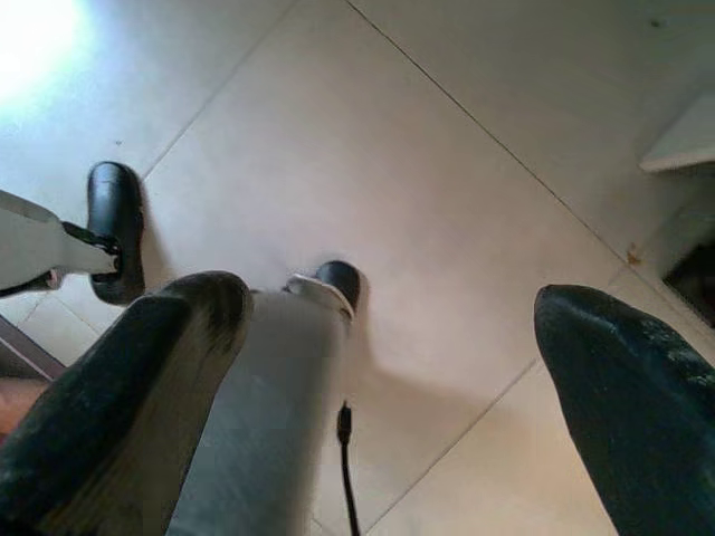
Input: Pixel (191, 352) vs pixel (434, 189), which is nearer the lens?
A. pixel (434, 189)
B. pixel (191, 352)
Output: B.
Input: Pixel (422, 367) — depth?
A. 625 millimetres
B. 988 millimetres
C. 250 millimetres
D. 395 millimetres
Output: A.
Input: So is pixel (502, 209) further from the camera than 1000 millimetres, would you say?
A. No
B. Yes
Output: A.
